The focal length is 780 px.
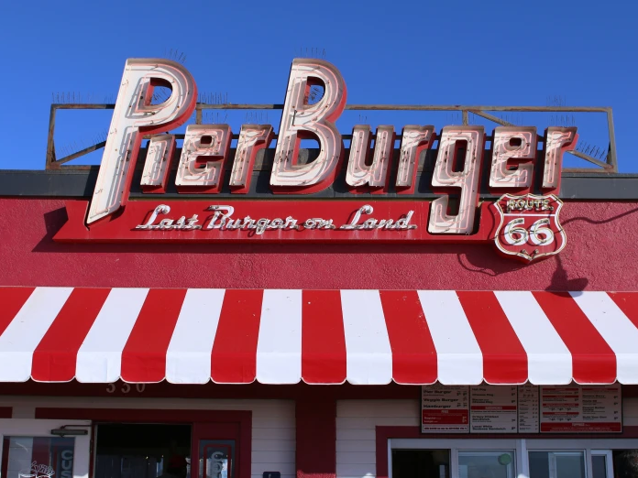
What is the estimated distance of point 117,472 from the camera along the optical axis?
9702 millimetres

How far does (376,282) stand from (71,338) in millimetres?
3571

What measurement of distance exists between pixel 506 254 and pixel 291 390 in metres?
3.03

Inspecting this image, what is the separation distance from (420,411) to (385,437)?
505 mm

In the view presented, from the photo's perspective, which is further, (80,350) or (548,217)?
(548,217)

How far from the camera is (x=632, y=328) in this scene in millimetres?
8707

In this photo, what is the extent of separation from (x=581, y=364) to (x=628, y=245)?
2.34 m

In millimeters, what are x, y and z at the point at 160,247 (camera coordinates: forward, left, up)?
(9598, 1940, -107)

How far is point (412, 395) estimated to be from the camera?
9.21 m

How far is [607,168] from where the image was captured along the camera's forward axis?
1008 centimetres

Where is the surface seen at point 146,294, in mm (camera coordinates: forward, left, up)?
(9246, 2042, -655)

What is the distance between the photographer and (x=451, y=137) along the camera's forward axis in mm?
9869

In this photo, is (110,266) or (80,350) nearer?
(80,350)

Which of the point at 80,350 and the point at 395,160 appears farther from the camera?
the point at 395,160

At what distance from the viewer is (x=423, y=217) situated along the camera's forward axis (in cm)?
957

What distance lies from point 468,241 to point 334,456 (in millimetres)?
3011

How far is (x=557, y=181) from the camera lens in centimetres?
967

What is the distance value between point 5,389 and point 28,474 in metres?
1.03

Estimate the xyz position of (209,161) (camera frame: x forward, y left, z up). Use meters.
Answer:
(9.76, 1.37, 0.97)

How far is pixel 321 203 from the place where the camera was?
9.65 meters

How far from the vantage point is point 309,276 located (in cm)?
951
